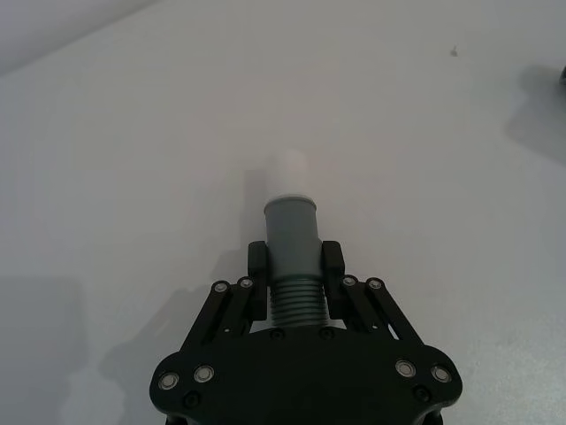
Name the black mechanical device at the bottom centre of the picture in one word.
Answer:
Gripper
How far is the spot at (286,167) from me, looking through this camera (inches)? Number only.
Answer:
7.0
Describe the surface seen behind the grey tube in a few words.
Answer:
Plain, pale, smooth surface
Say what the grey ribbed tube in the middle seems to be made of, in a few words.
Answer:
Probably plastic
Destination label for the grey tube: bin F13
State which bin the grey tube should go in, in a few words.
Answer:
Bin F13
